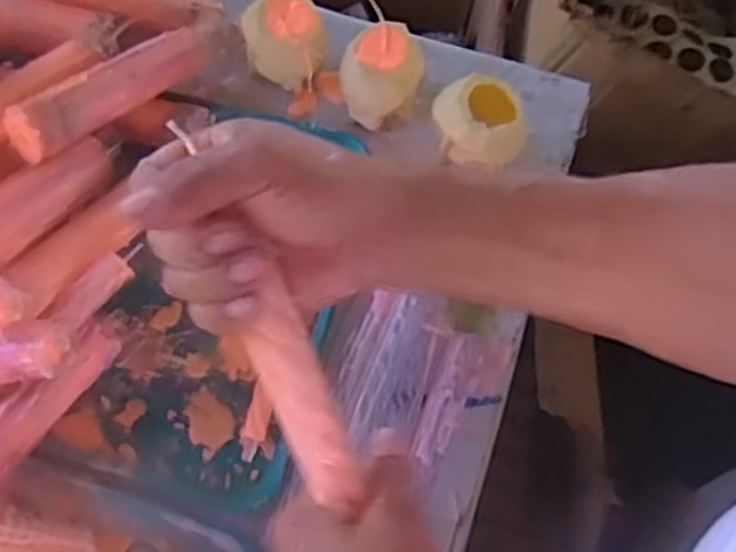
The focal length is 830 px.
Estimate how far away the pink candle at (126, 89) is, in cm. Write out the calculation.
Edges: (10, 142), (221, 36)
Physical span ~ 21.1 cm
Span in the image = sqrt((221 - 10)**2 + (142 - 36)**2) = 236 px
Depth = focal length * physical span / span in the image = 830 * 21.1 / 236 = 74.2 cm
